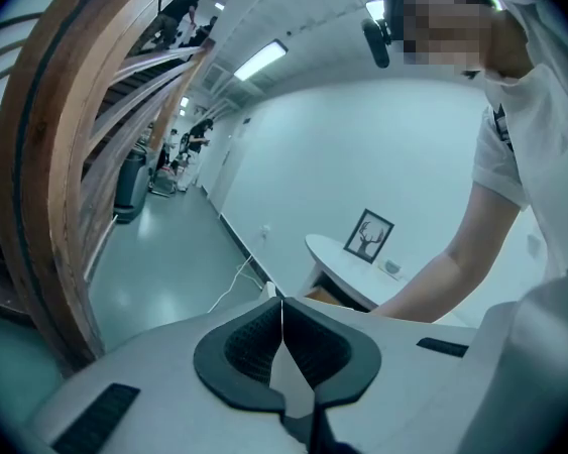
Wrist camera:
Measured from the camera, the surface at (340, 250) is 61 centimeters away.
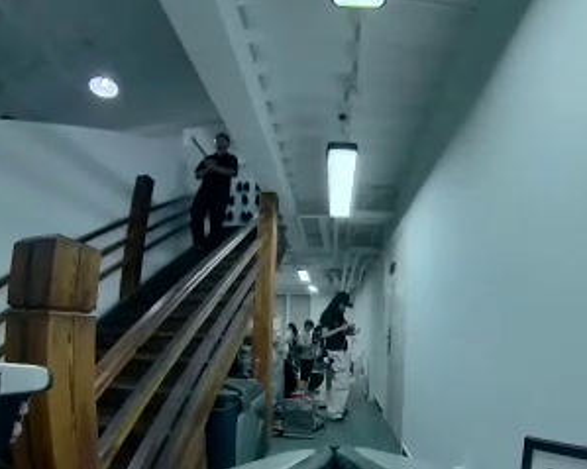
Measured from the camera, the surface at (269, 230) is 276 centimeters away.
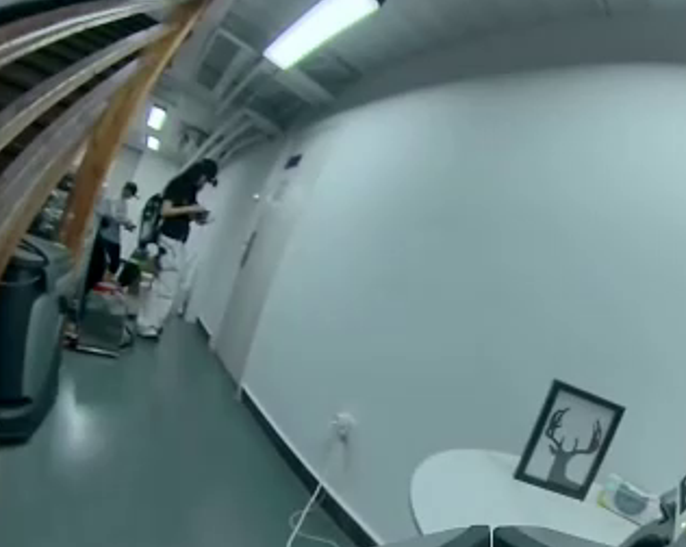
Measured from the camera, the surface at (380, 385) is 127 centimeters away.
